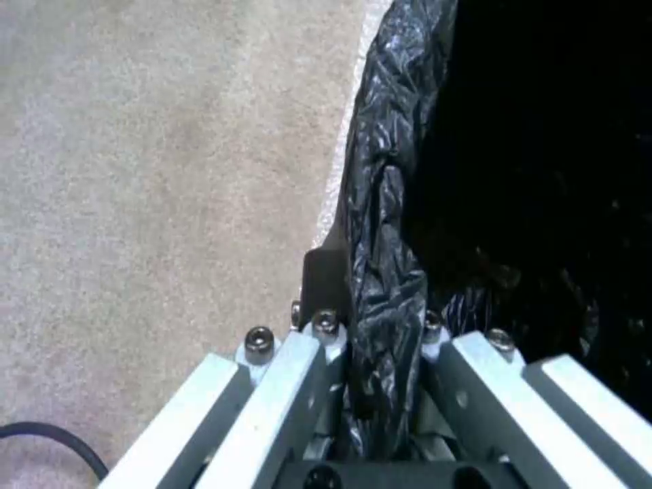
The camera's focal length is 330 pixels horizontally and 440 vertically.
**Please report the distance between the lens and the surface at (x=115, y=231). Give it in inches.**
The estimated depth of the surface at (x=115, y=231) from the camera is 12.8 inches.

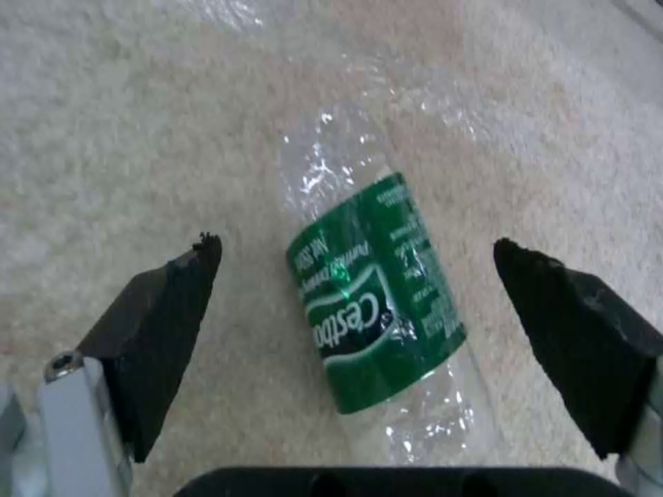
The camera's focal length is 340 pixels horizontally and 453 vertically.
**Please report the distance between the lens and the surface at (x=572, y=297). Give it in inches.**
The estimated depth of the surface at (x=572, y=297) from the camera is 3.5 inches.

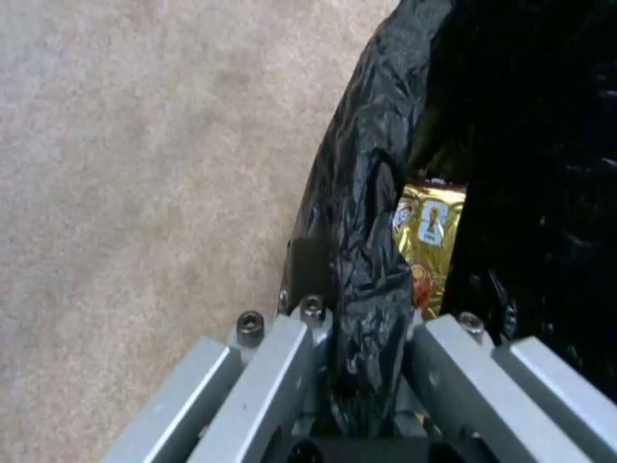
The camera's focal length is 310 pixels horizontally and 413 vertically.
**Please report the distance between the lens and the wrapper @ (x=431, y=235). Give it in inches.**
The estimated depth of the wrapper @ (x=431, y=235) from the camera is 9.6 inches.

